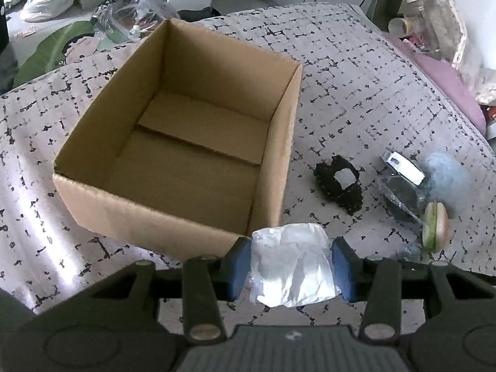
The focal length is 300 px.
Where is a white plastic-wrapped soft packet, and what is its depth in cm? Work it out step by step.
Position in the image: (292, 270)
Endpoints: (285, 225), (295, 306)
Size in the image = sqrt((295 - 285)^2 + (306 - 225)^2) = 82 px
Real size: about 3.8 cm
Distance from the camera = focal length * real size / size in the image = 300 * 3.8 / 82 = 13.9 cm
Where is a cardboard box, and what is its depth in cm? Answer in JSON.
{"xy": [174, 164], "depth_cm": 28.1}
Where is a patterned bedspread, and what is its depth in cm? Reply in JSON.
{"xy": [365, 101], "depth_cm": 46.5}
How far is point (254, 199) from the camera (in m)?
0.292
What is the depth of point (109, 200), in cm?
15.4
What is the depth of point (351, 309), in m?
0.272
